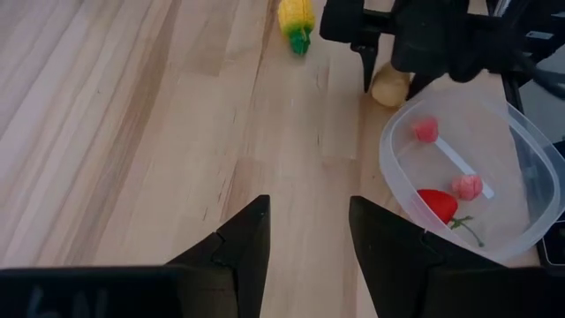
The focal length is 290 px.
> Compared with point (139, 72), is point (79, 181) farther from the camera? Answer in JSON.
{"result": false}
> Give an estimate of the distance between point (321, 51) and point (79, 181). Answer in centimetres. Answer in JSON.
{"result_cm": 33.3}
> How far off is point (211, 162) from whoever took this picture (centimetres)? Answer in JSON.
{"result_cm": 31.8}
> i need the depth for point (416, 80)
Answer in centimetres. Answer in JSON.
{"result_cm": 32.8}
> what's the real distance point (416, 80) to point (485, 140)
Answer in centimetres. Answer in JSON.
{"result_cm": 12.5}
